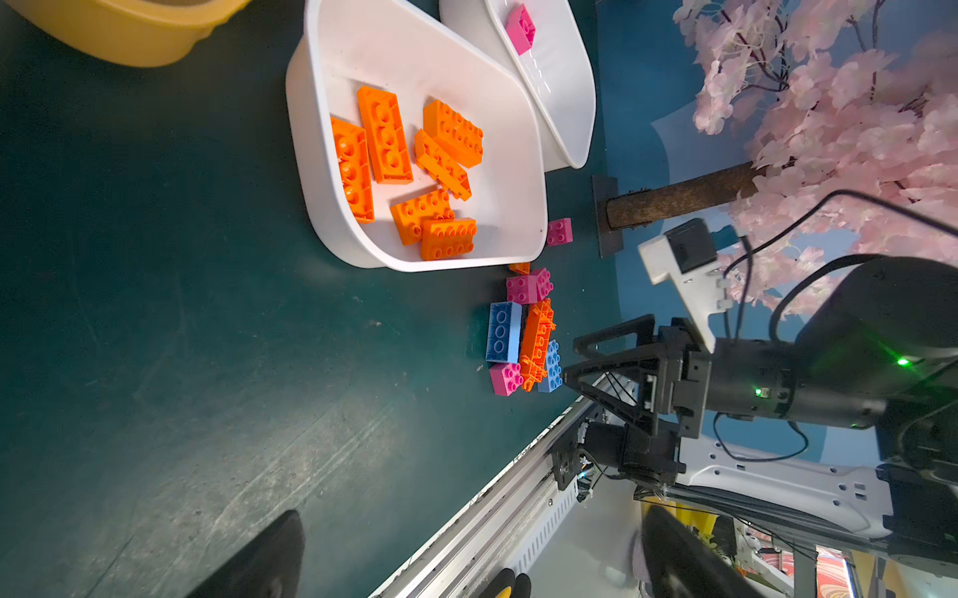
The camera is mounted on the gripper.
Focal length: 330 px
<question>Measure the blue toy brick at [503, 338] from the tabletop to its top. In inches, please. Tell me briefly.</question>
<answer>It's 1.0 in tall.</answer>
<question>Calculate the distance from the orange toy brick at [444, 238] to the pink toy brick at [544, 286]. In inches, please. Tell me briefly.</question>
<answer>Looks like 7.5 in.</answer>
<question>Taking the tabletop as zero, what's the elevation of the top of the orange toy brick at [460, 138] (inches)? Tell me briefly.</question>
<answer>Its top is 1.0 in up.</answer>
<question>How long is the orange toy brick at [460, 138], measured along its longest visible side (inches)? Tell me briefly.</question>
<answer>around 2.6 in</answer>
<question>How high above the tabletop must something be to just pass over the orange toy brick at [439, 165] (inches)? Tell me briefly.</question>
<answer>It reaches 1.0 in.</answer>
